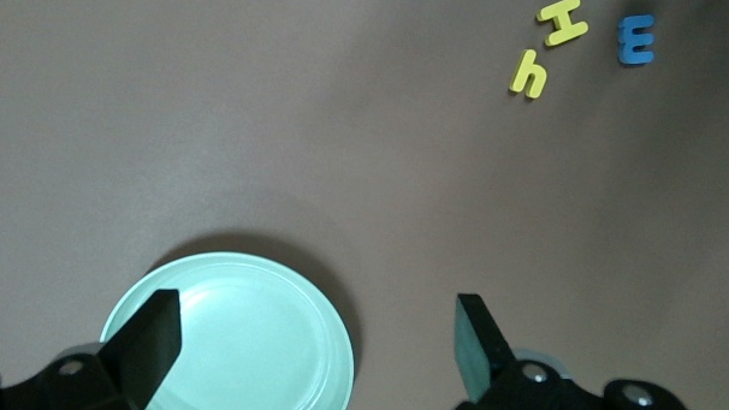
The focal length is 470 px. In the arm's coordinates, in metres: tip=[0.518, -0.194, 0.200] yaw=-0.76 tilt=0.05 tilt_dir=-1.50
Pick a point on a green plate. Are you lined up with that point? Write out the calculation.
Green plate: at (265, 358)
Where the gripper would land: (326, 188)
Error right in the picture ≈ -0.055 m
Error up in the picture ≈ -0.143 m
Picture right, in the arm's axes = (cos(yaw), sin(yaw)) = (cos(-0.76), sin(-0.76)) = (0.725, -0.689)
Picture up, in the arm's axes = (-sin(yaw), cos(yaw)) = (0.689, 0.725)
Move = error right × picture right + error up × picture up = -0.055 × (0.725, -0.689) + (-0.143) × (0.689, 0.725) = (-0.138, -0.066) m
Target = tip + move = (0.518, -0.194) + (-0.138, -0.066) = (0.380, -0.260) m
Length of the move = √((-0.138)² + (-0.066)²) = 0.153 m
Lined up (within 0.02 m)? 0.153 ≥ 0.02, so no
